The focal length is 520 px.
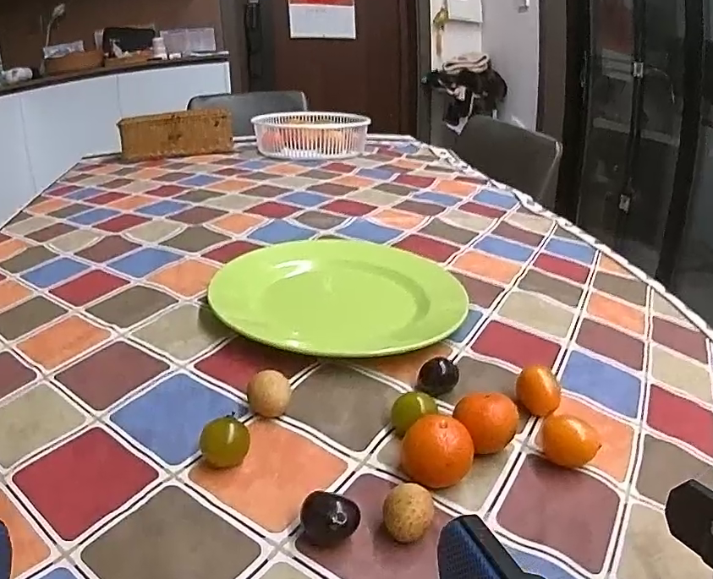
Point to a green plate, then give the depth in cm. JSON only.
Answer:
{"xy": [338, 296], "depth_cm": 46.2}

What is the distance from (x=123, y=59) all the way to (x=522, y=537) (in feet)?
7.589

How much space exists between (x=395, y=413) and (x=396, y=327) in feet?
0.398

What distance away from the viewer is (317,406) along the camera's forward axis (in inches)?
12.81

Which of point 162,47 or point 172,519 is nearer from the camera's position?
point 172,519

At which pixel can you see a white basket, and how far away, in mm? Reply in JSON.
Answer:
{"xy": [312, 131], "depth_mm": 1043}

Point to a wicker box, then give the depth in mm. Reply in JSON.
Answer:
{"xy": [173, 131], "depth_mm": 1079}

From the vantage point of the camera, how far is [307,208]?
2.379ft

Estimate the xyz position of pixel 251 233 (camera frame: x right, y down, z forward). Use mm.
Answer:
(-124, -68, 619)

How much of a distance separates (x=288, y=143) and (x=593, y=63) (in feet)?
4.912

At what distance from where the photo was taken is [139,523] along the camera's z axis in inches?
8.84

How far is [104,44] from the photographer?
6.468 feet

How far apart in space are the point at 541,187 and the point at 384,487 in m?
0.732

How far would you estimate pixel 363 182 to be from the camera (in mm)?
885

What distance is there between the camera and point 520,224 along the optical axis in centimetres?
73.7

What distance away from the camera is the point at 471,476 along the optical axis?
279mm

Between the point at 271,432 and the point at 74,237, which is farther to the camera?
the point at 74,237

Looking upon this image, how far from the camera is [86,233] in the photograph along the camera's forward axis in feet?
2.070

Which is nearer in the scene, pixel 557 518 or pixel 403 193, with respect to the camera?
pixel 557 518

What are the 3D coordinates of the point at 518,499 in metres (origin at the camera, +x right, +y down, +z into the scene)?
(0.095, 0.110, 0.265)
